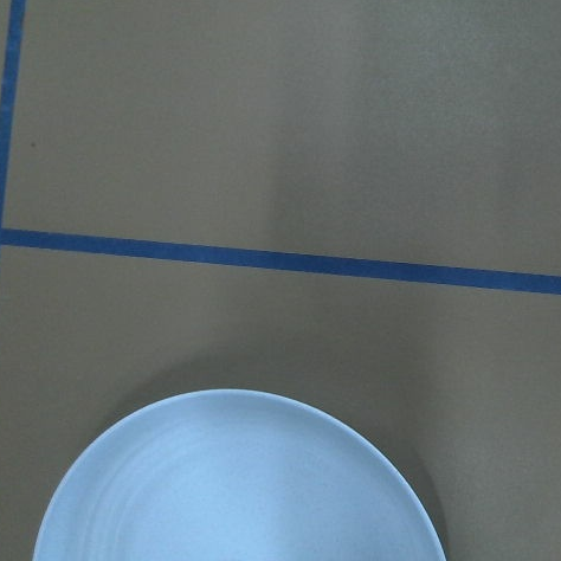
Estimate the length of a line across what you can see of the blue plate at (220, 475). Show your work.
Real size: about 18.4 cm
Opposite edges: (65, 475), (400, 475)
Apparent size = 400 - 65 = 335 px
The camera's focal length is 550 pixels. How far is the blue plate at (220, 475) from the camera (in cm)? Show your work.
Depth = focal length * real size / apparent size = 550 * 18.4 / 335 = 30.2 cm
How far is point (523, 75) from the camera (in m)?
0.301
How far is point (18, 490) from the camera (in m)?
0.331
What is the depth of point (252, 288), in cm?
31.6
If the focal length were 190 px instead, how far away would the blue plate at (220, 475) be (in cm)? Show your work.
Depth = focal length * real size / apparent size = 190 * 18.4 / 335 = 10.4 cm
